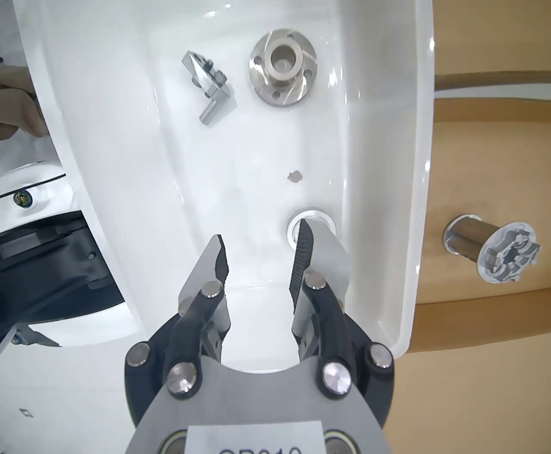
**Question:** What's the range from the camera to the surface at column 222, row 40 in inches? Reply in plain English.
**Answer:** Looks like 6.8 inches.

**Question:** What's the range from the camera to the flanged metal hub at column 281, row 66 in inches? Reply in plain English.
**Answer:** Looks like 6.8 inches.

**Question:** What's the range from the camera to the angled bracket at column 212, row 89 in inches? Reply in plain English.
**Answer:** Looks like 6.7 inches.

